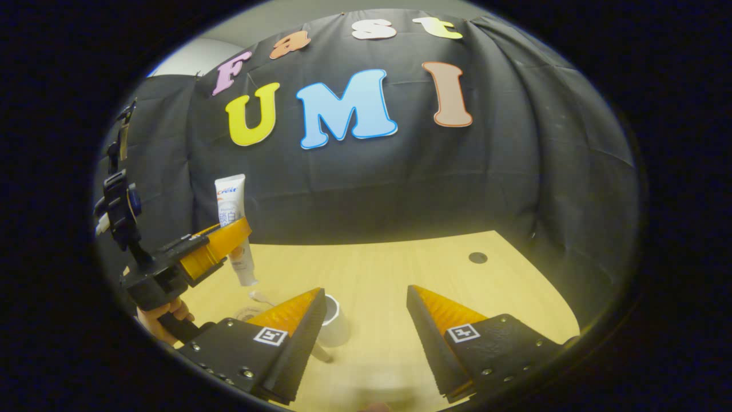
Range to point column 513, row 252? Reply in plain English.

389 mm, roughly.

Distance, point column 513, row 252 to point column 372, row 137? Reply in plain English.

It's about 599 mm.

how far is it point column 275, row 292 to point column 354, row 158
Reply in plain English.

About 517 mm apart.

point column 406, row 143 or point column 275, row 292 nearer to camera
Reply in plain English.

Point column 275, row 292 is nearer.

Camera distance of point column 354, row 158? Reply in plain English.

598 mm.

